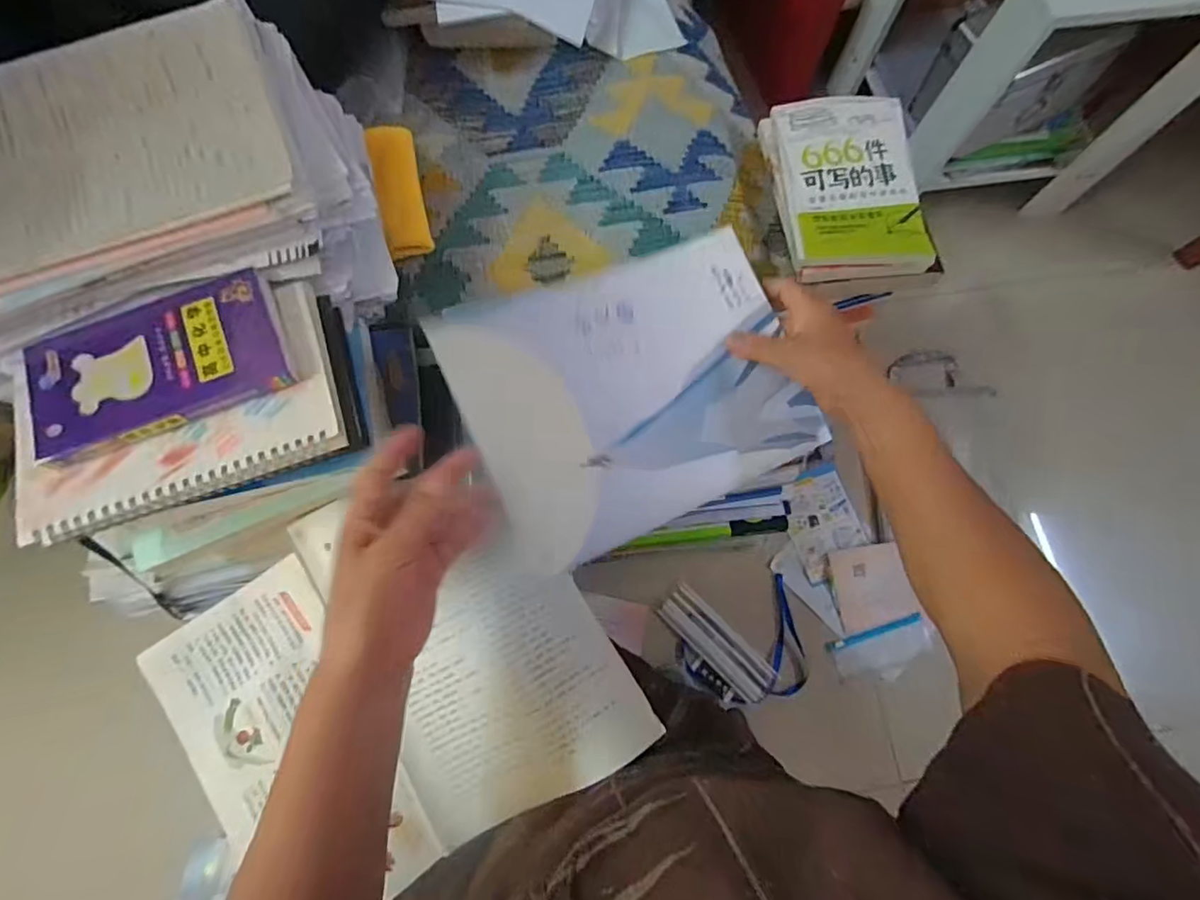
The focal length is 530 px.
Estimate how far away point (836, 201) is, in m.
0.564
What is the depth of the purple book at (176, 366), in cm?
37.9
